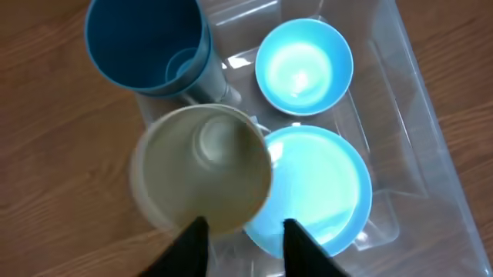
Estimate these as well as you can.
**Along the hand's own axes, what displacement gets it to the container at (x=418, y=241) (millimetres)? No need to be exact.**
Right: 257 millimeters, down: 229 millimeters and forward: 196 millimeters

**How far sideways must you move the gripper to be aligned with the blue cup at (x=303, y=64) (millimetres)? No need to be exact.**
Right: 75 millimeters

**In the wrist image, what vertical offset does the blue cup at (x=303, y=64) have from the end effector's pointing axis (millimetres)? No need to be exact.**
Up: 16 millimeters

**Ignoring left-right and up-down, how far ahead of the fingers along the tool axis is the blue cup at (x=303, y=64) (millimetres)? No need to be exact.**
Approximately 273 millimeters

